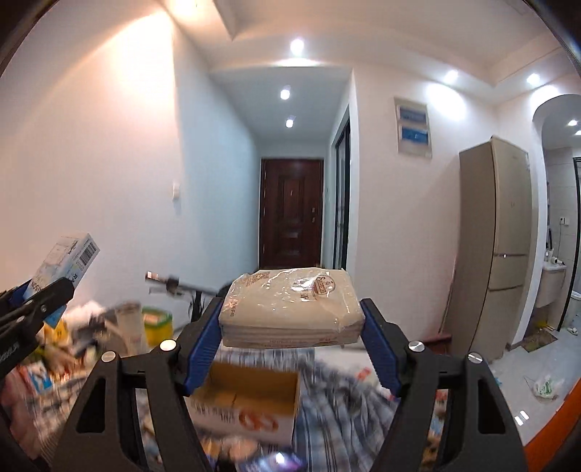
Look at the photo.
Prompt: Does the point at column 161, row 253 or the point at column 111, row 318 sit farther from the camera?
Response: In terms of distance to the camera, between the point at column 161, row 253 and the point at column 111, row 318 the larger belongs to the point at column 161, row 253.

Prompt: At which pixel can you see the striped blue-and-white cloth, and how far away, in inches? Answer "None" if you can't see it.
Response: column 338, row 410, 14.3 inches

